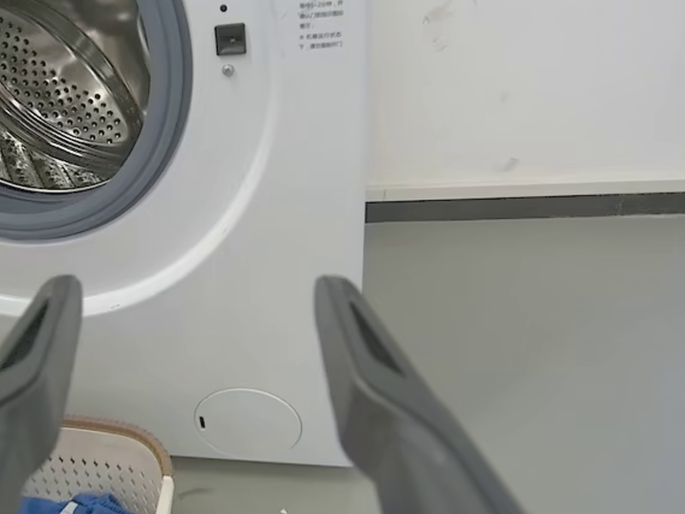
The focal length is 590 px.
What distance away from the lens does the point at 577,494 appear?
2.281 feet

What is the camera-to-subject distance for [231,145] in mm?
473

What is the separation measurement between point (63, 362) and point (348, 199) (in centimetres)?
40.4

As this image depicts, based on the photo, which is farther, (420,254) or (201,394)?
(420,254)

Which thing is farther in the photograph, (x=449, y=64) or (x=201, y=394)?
(x=449, y=64)

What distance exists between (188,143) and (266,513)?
16.15 inches

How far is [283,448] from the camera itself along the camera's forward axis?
64.6cm

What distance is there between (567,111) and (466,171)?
0.582 feet

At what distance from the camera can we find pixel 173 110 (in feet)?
1.493

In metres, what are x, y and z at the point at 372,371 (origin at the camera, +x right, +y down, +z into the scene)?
(0.004, 0.016, 0.090)

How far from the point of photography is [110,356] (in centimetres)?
56.9

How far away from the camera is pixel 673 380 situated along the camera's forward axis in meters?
0.849

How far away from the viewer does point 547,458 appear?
734 millimetres

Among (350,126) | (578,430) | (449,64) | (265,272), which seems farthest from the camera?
(449,64)

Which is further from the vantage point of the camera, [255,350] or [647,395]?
[647,395]

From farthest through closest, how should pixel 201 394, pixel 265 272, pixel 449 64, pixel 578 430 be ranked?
pixel 449 64 → pixel 578 430 → pixel 201 394 → pixel 265 272

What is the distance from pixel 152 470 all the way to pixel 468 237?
2.489 ft

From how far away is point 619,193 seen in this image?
46.06 inches

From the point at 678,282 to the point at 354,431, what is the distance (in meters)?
1.054

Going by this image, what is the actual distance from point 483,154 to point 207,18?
774mm

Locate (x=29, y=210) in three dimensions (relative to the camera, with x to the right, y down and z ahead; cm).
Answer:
(-28.5, -4.4, 50.0)

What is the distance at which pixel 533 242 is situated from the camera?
112.7 centimetres

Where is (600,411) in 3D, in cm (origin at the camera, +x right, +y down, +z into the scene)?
(29.6, 18.4, 80.0)
